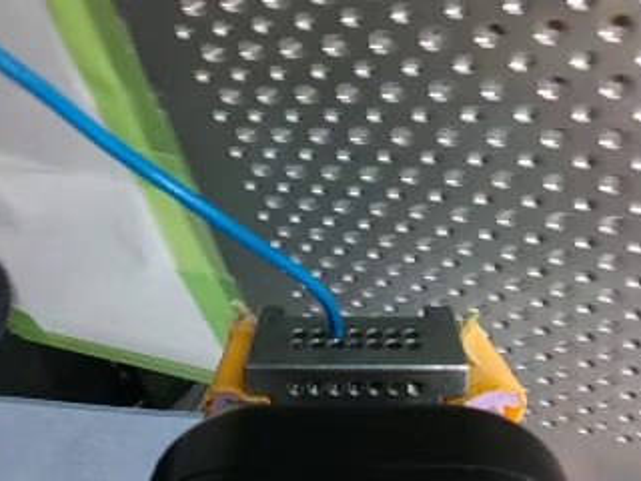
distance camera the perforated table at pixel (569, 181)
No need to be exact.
About 233 millimeters from the camera.

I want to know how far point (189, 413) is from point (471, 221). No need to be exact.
~326 millimeters

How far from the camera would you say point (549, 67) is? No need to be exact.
It's roughly 206 millimeters from the lens.

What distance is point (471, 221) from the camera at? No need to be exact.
Depth: 267 millimeters.

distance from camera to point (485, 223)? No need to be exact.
Roughly 263 millimeters from the viewpoint.

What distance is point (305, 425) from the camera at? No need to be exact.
About 81 millimeters.

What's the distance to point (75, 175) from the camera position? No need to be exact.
About 385 millimeters from the camera.

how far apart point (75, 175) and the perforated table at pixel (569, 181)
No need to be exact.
Roughly 293 millimeters in a straight line.

